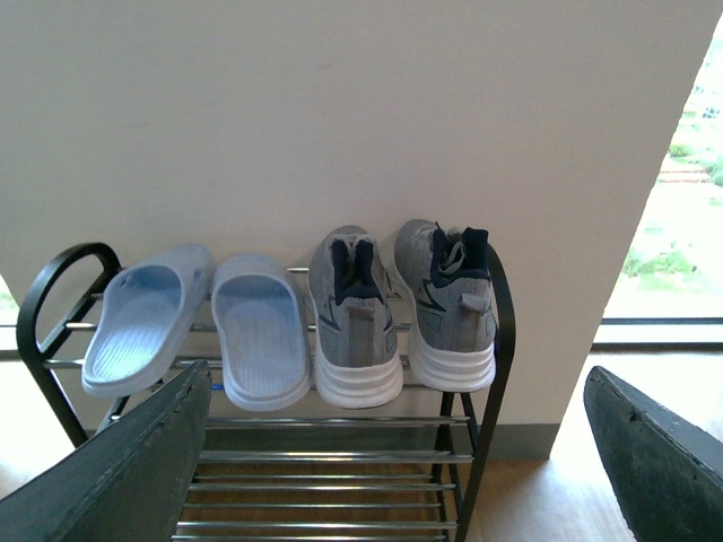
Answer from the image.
**Question:** farther from camera: the shoe rack at column 505, row 318 or the spot at pixel column 434, row 141?
(1) the spot at pixel column 434, row 141
(2) the shoe rack at column 505, row 318
**Answer:** (1)

**Question:** farther from camera: the spot at pixel column 62, row 155 or the spot at pixel column 438, row 500?
(1) the spot at pixel column 62, row 155
(2) the spot at pixel column 438, row 500
**Answer:** (2)

**Question:** farther from camera: the spot at pixel column 116, row 142 or the spot at pixel column 686, row 466?
(1) the spot at pixel column 686, row 466
(2) the spot at pixel column 116, row 142
**Answer:** (2)

**Question:** How far apart, point to point, are the spot at pixel column 686, row 466 and the shoe rack at column 505, row 318?
(1) 17.8cm
(2) 37.4cm
**Answer:** (2)

**Question:** what depth is the spot at pixel column 320, row 107 at
(1) 53.1cm
(2) 104.8cm
**Answer:** (1)

**Question:** Where along the depth axis is the spot at pixel column 8, row 138, counting from the camera?
(1) 54.7cm
(2) 108.5cm
(3) 38.8cm
(4) 77.0cm
**Answer:** (1)

**Question:** The spot at pixel column 438, row 500 from the spot at pixel column 116, row 142, distance?
(1) 20.4cm
(2) 82.0cm
(3) 40.9cm
**Answer:** (2)

